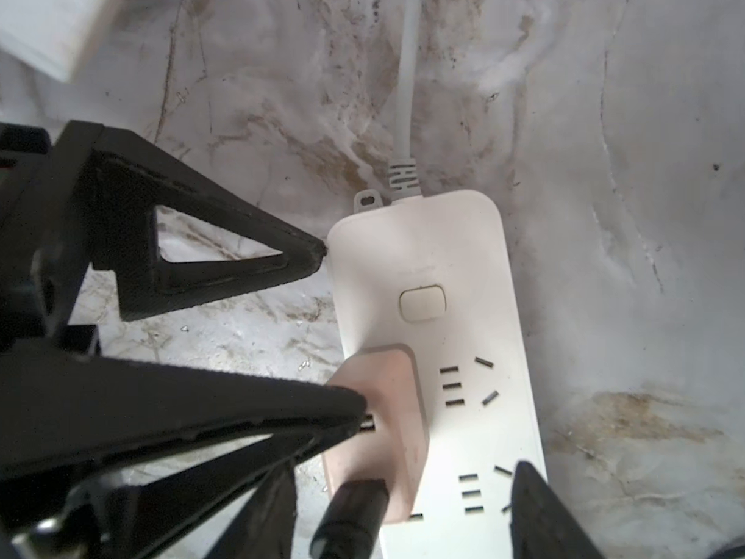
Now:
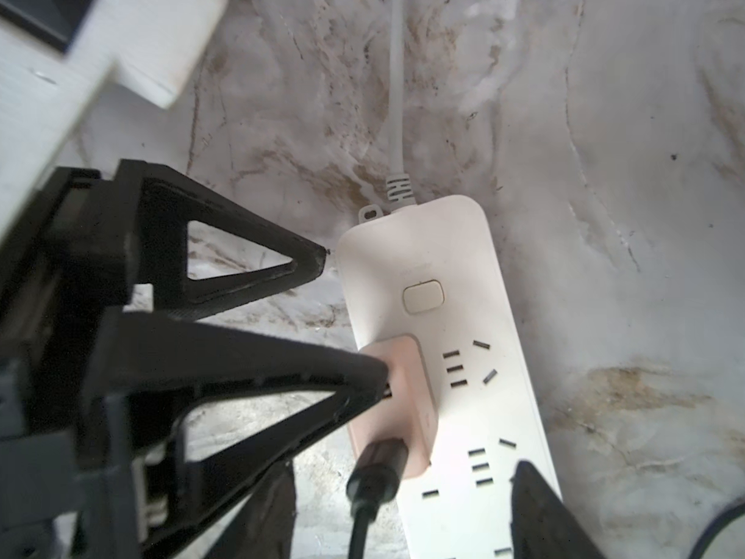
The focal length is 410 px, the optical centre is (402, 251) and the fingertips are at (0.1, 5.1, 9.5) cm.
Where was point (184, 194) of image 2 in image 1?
[146, 174]
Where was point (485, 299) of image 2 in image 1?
[492, 312]
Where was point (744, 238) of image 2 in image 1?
out of view
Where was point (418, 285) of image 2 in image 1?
[418, 289]
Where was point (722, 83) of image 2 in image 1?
out of view
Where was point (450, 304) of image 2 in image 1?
[452, 314]
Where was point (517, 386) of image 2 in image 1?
[521, 411]
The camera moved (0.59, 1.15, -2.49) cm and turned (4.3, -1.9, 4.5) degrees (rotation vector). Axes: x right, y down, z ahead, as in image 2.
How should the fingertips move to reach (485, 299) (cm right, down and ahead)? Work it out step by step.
Same point in image 1: (492, 312)
Lens distortion: small
Without the rotation = (492, 312) rotated by (-4.3, 1.9, -4.5) degrees = (514, 336)
Parallax in y = 336 - 299 = 37 px
Pixels from centre = 336 - 251 = 85 px
Depth = (focal length × move down - pixels from centre × move ahead) / parallax = (410 × 1.15 - 85 × (-2.49)) / 37 = (471.5 - (-211.65)) / 37 = 683.15 / 37 = 18.5 cm
Right of the camera ≈ 3.7 cm
Down from the camera ≈ 2.0 cm
From the fingertips = (right, down, depth) - fingertips = (3.7, 2.0, 18.5) - (0.1, 5.1, 9.5) = (3.6, -3.1, 9.0) cm
If I closed now, would that point be between the fingertips? no
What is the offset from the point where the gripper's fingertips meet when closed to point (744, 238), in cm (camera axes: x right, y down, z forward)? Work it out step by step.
Same point in image 1: out of view, so can't triangulate
Depth by eye ≈ 19.3 cm
Right of the camera = (x - centre x) × depth / focal length = (744 - 402) × 19.3 / 410 = 16.1 cm
Down from the camera = (y - centre y) × depth / focal length = (238 - 251) × 19.3 / 410 = -0.6 cm
From the fingertips = (right, down, depth) - fingertips = (16.1, -0.6, 19.3) - (0.1, 5.1, 9.5) = (16.0, -5.7, 9.8) cm
If I closed now, would that point be between the fingertips? no
